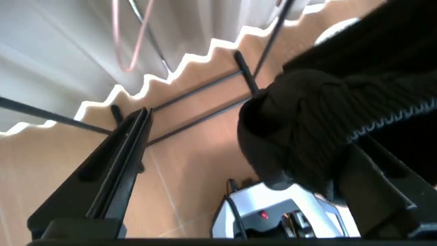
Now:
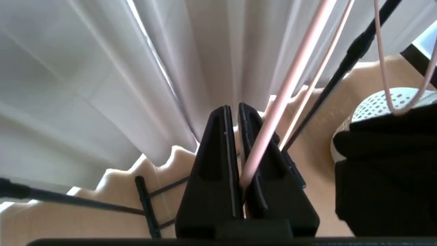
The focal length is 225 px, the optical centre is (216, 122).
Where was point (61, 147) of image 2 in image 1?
[29, 72]
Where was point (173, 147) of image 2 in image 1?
[146, 75]
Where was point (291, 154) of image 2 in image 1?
[259, 85]
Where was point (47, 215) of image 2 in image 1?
[29, 143]
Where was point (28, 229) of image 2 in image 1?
[13, 155]
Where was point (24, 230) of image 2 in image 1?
[9, 156]
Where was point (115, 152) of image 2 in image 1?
[87, 80]
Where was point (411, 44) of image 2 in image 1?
out of view
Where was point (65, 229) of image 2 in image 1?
[49, 154]
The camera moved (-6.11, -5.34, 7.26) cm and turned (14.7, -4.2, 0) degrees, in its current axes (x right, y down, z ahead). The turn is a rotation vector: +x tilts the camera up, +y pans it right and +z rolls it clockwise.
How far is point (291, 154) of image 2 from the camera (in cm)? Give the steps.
Same point in image 1: (259, 85)
Lens distortion: small
Corrected for the turn = (259, 85) rotated by (-14.7, 4.2, 0) degrees = (276, 143)
Shift in x = 276 - 291 = -15 px
Pixels from centre = 276 - 216 = 60 px
Depth = (focal length * move right - pixels from centre * move ahead) / shift = (225 * (-6.11) - 60 * 7.26) / (-15) = (-1374.75 - 435.6) / (-15) = -1810.35 / (-15) = 120.7 cm
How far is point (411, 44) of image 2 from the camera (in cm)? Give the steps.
Same point in image 1: out of view, so can't triangulate
Estimated depth: about 131.8 cm
